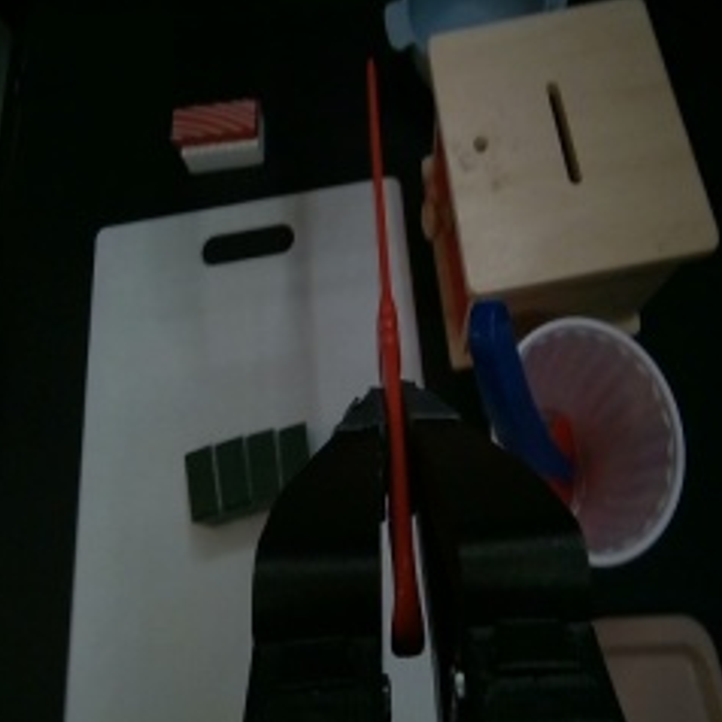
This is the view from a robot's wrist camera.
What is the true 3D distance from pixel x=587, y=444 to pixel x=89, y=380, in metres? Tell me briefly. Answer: approx 0.391 m
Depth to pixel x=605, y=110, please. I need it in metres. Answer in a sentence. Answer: The camera is 0.299 m from pixel x=605, y=110.
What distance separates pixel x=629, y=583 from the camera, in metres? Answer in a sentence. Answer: It's roughly 0.335 m from the lens.
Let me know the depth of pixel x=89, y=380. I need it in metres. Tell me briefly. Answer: Somewhere near 0.397 m.
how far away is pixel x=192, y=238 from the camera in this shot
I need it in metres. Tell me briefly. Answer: 0.424 m, roughly.
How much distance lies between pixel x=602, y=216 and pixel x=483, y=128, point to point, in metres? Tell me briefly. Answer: Just about 0.084 m.
